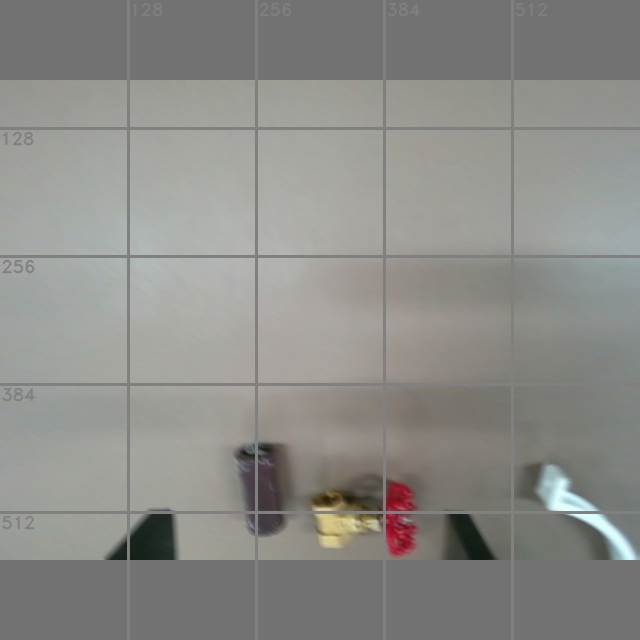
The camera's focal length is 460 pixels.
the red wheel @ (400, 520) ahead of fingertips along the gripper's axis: 14.8 centimeters
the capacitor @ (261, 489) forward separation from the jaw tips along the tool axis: 16.3 centimeters
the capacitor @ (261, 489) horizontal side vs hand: left
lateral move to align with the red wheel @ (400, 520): right 5.2 centimeters
